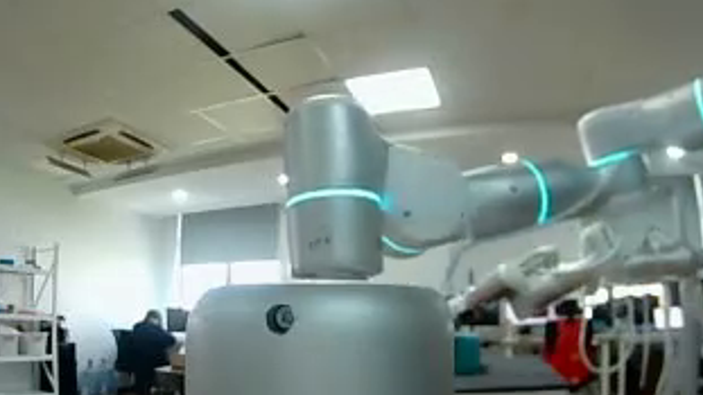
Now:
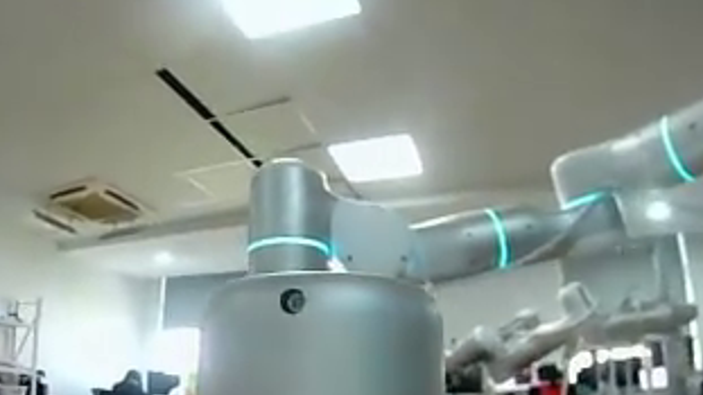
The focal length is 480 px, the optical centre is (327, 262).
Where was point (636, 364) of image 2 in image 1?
[652, 302]
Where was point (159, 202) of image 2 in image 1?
[173, 140]
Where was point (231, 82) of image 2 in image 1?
[245, 19]
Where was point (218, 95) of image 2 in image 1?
[232, 33]
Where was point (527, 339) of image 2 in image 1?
[549, 277]
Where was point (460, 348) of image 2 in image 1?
[483, 284]
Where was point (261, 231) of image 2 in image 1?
[301, 183]
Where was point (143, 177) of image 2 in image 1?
[156, 116]
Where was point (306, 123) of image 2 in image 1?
[322, 57]
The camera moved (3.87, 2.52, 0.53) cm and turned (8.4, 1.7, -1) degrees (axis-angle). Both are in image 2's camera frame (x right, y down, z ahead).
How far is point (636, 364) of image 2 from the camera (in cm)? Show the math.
Match in image 1: (652, 302)
Lens distortion: too large to triangulate
Depth ~ 420.4 cm
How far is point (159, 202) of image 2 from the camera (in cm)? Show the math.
Match in image 1: (173, 140)
Lens distortion: too large to triangulate
Depth ~ 421.2 cm
